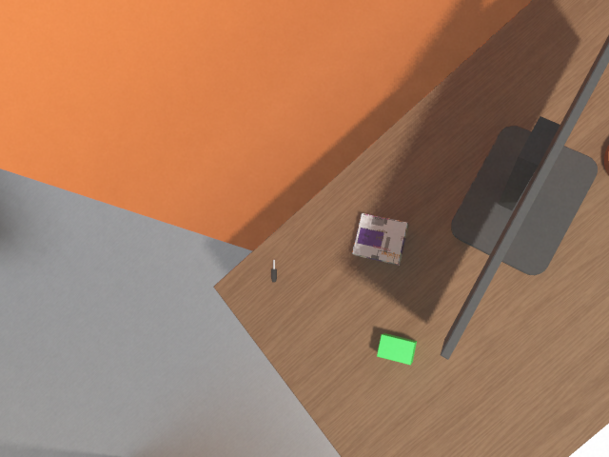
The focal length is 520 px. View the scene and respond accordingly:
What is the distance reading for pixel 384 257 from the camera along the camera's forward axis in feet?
2.85

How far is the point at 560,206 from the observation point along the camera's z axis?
0.82m

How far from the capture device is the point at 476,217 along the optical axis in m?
0.86

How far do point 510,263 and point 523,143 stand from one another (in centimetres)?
20.5

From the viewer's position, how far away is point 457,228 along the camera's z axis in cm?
86.2

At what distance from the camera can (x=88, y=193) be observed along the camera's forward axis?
2.758 feet

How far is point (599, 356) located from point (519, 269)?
0.580 ft

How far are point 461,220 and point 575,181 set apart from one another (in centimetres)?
19.3

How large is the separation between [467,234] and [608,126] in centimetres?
29.4

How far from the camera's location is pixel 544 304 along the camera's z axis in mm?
815

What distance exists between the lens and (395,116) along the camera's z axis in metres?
1.43

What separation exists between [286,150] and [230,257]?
63.3 cm

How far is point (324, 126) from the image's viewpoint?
1.19 m

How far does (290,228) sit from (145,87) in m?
0.35

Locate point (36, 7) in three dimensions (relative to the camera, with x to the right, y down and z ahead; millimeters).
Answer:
(-275, -228, 552)

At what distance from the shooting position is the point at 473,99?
35.45 inches

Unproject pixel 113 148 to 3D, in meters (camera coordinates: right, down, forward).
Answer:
(-0.284, -0.120, 0.794)

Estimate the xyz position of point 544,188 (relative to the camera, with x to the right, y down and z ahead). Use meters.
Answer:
(0.398, -0.067, 0.834)
